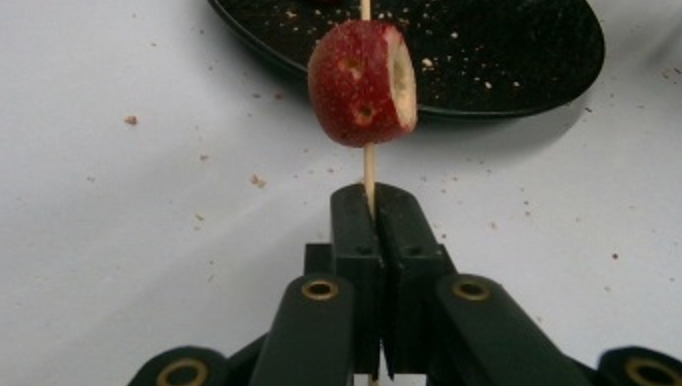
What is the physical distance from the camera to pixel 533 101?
182 millimetres

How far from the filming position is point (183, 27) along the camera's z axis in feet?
0.656

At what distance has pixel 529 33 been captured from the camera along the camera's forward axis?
233 mm

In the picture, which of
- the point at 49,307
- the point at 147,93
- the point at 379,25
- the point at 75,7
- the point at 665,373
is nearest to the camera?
the point at 665,373

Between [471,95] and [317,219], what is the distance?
8.5cm

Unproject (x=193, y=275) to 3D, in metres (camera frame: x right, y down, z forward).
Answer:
(-0.045, 0.025, 0.130)

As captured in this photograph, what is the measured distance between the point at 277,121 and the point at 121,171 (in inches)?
2.42

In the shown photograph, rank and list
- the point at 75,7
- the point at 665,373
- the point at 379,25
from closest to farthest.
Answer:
1. the point at 665,373
2. the point at 379,25
3. the point at 75,7

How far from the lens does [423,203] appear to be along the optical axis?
165mm

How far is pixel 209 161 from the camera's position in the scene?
157 millimetres

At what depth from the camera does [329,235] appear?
0.148 m

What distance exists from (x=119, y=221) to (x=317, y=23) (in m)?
0.127

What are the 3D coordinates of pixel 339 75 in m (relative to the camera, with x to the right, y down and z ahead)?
(0.000, -0.022, 0.083)

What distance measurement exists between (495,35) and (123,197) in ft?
0.642

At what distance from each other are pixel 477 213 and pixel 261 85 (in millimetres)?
104

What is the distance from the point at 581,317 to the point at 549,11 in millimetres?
175

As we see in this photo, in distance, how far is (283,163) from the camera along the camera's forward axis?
0.163 meters

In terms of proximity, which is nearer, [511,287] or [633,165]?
[511,287]

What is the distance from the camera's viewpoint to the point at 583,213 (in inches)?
7.01

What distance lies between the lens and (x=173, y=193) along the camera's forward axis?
0.146 m

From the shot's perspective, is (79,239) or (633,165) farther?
(633,165)

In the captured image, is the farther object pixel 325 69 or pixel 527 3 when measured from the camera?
pixel 527 3

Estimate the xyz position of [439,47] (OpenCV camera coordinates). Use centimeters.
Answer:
(4.8, -7.1, 21.4)
